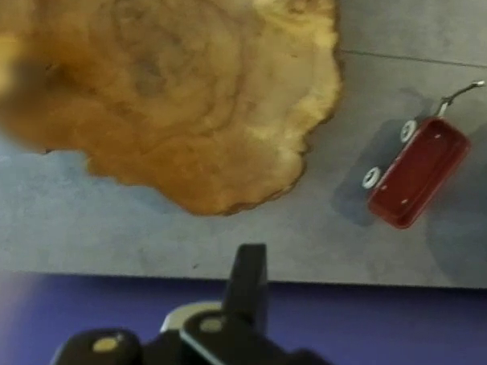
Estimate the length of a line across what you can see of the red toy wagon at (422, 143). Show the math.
Physical size ≈ 6.2 cm
Endpoints: (402, 127), (456, 169)
Size in the image = √((456 - 402)² + (169 - 127)²) = 68 px
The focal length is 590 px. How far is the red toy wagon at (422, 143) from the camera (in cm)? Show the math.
Depth = focal length × physical size / size in the image = 590 × 6.2 / 68 = 53.8 cm
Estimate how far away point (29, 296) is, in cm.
57.2
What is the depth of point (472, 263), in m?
0.605
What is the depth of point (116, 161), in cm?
47.7
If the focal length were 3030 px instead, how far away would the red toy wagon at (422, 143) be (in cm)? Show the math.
Depth = focal length × physical size / size in the image = 3030 × 6.2 / 68 = 276.3 cm
